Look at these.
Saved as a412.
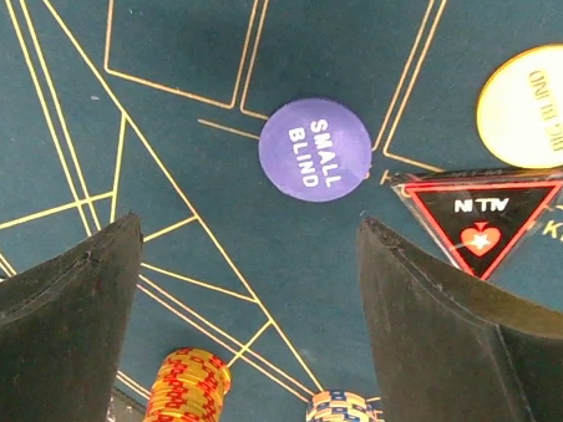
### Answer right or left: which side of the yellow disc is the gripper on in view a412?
left

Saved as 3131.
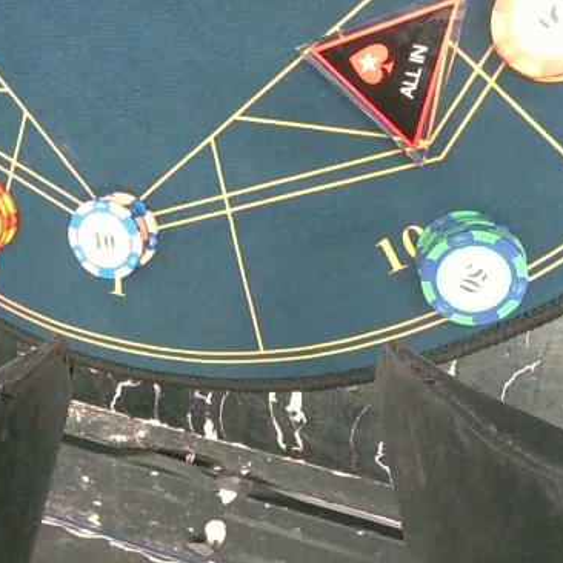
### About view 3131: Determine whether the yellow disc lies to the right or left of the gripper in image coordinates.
right

